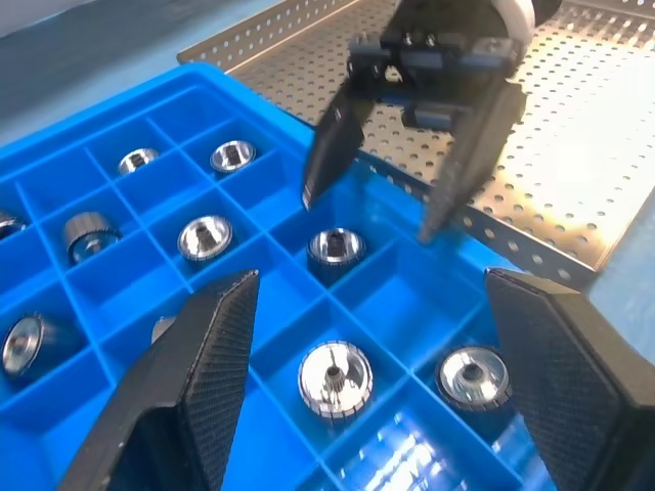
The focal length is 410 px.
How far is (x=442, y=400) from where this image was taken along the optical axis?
7.35 inches

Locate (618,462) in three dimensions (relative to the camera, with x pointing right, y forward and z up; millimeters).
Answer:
(43, 60, -32)

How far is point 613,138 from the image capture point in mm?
323

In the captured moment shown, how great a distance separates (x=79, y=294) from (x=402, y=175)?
20.8cm

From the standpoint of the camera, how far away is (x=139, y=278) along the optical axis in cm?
25.6

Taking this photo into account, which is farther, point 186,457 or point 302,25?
point 302,25

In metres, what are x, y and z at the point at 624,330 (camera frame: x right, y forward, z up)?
(0.164, 0.222, -0.046)

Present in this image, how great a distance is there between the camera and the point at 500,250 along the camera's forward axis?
0.805ft

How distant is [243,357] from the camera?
0.089m

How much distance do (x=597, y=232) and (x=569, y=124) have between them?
0.415 ft

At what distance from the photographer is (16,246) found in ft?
0.831

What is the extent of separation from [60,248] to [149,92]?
0.451ft

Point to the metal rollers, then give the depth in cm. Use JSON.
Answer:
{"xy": [335, 380], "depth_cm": 18.9}

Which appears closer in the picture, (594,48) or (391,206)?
(391,206)

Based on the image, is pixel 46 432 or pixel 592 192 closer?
pixel 46 432

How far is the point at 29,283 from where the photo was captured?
261mm

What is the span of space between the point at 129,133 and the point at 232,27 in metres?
0.206

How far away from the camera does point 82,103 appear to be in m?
0.428
